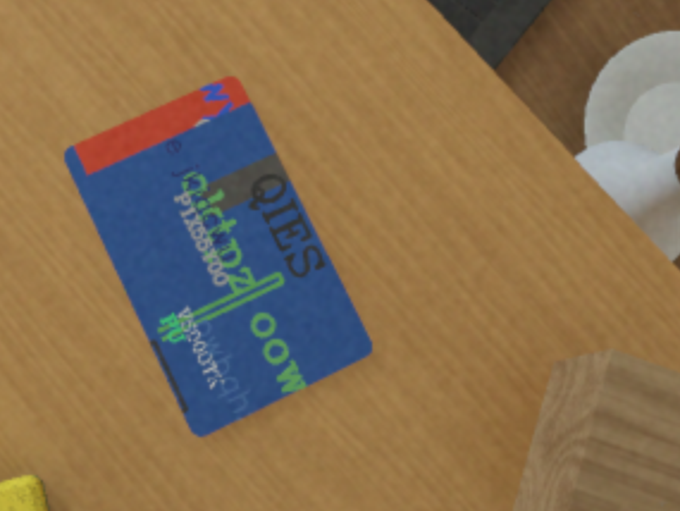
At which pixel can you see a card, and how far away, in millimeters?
(218, 254), 347 millimeters

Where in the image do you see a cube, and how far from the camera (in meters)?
(647, 462), 0.315 meters

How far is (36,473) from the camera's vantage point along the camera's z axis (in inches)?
13.01

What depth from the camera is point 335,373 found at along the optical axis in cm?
34.8

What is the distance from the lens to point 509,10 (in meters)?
0.923

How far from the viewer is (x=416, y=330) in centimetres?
35.4

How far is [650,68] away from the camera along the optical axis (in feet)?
3.066
